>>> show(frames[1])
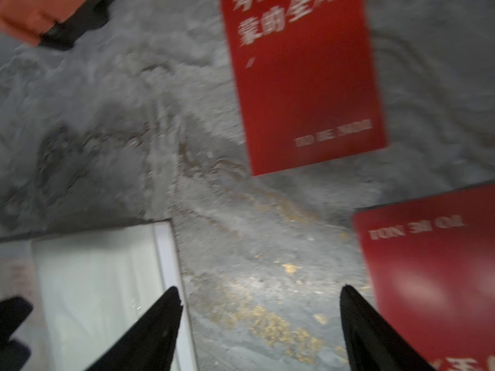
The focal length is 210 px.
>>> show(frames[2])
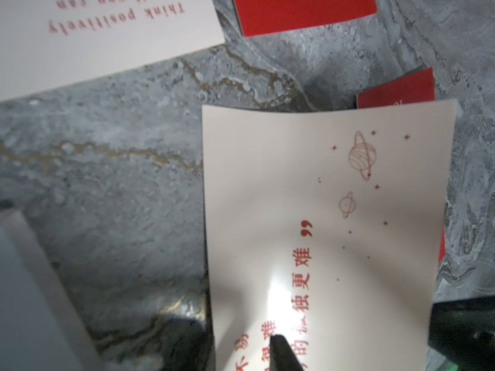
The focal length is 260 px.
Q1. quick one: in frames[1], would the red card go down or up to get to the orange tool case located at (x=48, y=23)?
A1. up

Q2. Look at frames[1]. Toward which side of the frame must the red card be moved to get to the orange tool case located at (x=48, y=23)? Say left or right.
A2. left

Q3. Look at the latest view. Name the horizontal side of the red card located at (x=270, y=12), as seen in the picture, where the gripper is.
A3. left

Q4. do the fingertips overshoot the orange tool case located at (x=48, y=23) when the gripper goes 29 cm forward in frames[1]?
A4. yep

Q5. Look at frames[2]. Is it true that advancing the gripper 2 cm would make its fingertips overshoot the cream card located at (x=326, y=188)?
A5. nope

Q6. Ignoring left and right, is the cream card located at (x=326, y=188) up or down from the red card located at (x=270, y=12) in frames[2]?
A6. down

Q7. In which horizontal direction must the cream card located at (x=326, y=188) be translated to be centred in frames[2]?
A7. left

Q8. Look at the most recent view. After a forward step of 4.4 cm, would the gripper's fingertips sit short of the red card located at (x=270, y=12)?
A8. yep

